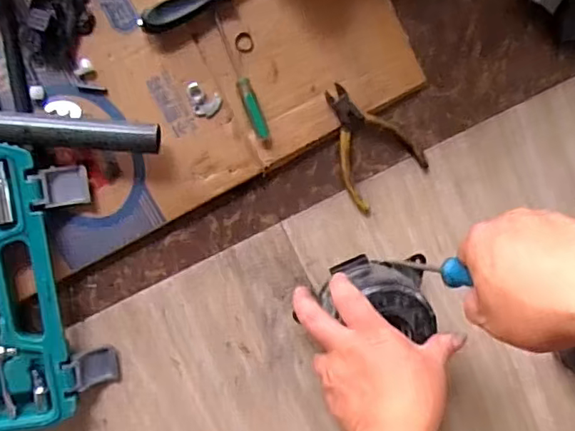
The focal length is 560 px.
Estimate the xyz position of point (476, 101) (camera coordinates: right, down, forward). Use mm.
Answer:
(181, -109, 539)

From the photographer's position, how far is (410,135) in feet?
1.74

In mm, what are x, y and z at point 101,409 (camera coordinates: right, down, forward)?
(-179, 188, 545)

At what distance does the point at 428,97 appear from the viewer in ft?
1.75

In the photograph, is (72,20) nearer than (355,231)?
Yes

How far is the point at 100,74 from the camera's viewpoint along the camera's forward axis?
0.50 metres

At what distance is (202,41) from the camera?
0.49 meters

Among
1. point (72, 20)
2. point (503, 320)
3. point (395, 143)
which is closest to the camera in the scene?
point (503, 320)

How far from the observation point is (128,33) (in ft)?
1.62

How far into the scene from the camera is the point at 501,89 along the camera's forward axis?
54.0 cm

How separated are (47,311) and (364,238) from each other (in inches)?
11.57

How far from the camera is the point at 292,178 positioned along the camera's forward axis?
1.742ft

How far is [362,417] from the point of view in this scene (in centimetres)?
41.5

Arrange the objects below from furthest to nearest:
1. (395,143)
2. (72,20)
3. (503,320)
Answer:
(395,143), (72,20), (503,320)

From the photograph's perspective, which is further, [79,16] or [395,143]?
[395,143]

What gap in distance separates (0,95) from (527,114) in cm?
48.5

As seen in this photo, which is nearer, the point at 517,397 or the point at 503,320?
the point at 503,320

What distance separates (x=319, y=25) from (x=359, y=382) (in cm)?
30.7

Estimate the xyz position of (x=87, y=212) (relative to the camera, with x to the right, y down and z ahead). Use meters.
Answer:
(-0.181, -0.003, 0.511)

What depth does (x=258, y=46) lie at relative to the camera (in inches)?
19.64

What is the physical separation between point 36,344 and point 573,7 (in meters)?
0.57

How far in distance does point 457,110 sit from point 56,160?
37.3 centimetres

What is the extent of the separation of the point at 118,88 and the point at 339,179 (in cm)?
21.7
